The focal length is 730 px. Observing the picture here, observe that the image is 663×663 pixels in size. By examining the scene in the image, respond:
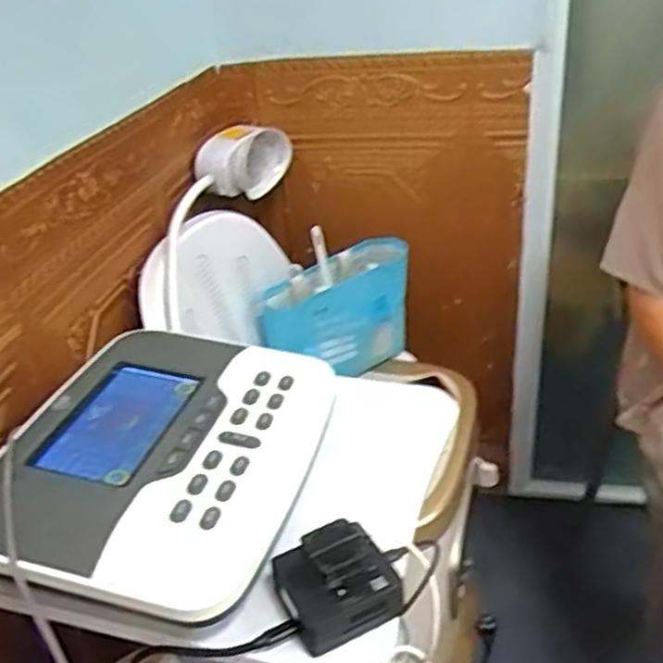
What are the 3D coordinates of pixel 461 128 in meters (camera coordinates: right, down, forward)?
(0.221, -0.345, 1.244)

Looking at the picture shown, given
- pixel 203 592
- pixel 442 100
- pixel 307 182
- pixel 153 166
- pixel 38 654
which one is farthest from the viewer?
pixel 307 182

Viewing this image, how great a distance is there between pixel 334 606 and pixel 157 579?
0.124 m

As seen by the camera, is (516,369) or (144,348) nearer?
(144,348)

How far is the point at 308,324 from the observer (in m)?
1.178

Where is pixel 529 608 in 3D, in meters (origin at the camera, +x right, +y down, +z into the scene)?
(0.362, 0.508, 1.344)

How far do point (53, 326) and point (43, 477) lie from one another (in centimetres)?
28.4

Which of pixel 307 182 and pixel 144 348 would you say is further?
pixel 307 182

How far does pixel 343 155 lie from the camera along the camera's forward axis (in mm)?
1320

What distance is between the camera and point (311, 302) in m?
1.155

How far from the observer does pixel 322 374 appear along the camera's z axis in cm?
73.8

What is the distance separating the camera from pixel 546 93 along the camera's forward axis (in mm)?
1211

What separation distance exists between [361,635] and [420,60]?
0.952 meters

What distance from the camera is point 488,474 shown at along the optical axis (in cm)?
134.7

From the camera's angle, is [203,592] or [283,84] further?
[283,84]

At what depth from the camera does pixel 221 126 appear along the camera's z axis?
130.7 centimetres

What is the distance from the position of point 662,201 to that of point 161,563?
27.84 inches

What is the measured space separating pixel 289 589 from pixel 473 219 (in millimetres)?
917

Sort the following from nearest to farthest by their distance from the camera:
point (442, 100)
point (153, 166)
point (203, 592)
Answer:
point (203, 592)
point (153, 166)
point (442, 100)

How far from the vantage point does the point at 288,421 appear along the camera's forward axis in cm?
65.6

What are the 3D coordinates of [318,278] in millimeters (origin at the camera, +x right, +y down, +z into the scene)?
(-20, -87, 1202)

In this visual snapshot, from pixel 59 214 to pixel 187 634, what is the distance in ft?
1.723

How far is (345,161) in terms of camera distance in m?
1.324
